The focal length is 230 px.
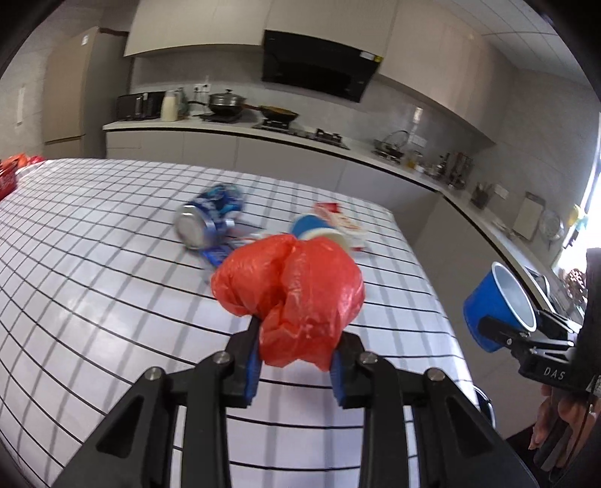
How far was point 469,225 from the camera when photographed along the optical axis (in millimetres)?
1206

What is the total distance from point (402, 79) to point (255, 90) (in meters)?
1.22

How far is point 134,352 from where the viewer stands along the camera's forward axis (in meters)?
0.16

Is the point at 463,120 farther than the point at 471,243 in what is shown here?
Yes

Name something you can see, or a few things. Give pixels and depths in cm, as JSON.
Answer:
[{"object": "crumpled red plastic bag", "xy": [293, 293], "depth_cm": 8.9}]

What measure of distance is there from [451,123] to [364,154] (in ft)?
3.83

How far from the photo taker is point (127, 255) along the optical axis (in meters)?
0.24

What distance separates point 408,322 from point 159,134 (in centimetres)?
187.5

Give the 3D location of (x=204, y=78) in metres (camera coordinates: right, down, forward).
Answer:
(-0.789, -1.598, 1.496)

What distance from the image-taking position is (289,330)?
0.08 meters

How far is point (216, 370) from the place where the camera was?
0.221ft

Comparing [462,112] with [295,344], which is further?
[462,112]

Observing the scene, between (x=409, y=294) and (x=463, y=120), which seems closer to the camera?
(x=409, y=294)

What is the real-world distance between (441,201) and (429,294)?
163.0cm

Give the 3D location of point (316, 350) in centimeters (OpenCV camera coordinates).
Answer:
(0.9, 3.7, 8.4)

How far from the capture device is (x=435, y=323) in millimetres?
267

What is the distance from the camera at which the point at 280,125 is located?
61.89 inches

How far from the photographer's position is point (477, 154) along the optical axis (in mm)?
1598
